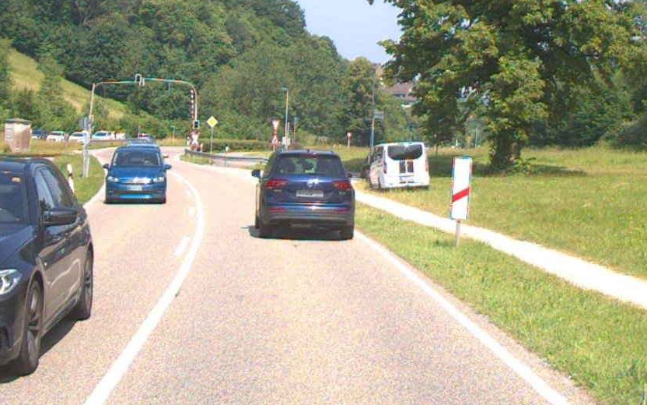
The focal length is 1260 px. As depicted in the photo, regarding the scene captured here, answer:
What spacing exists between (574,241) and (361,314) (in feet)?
40.0

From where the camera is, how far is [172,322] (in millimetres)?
11811

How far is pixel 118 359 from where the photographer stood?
9.71m

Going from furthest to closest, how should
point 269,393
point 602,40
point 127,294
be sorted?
point 602,40, point 127,294, point 269,393

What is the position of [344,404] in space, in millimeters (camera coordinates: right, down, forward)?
(137, 1218, 8007)

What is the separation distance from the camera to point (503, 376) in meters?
9.10

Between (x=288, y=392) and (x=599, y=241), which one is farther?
(x=599, y=241)

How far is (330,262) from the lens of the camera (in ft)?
62.2

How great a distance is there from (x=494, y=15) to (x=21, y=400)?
5478cm

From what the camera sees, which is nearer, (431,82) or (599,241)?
(599,241)

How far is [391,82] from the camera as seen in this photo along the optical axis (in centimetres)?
6392

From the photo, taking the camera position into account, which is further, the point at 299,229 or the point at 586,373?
the point at 299,229

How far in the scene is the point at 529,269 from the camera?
18.0m

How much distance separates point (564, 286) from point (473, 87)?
166ft

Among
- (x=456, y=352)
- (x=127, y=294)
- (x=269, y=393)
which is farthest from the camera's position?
(x=127, y=294)

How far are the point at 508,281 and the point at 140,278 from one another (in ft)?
15.4

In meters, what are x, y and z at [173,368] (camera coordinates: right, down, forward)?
(-1.10, 1.16, 9.28)

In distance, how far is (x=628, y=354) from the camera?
939cm

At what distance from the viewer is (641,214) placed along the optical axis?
2964 cm

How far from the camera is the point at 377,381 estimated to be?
29.2 feet

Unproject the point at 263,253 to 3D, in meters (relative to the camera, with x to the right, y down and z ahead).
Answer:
(-0.97, 0.78, 20.38)

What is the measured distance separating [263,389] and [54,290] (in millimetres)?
2112

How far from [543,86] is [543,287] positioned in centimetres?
4968
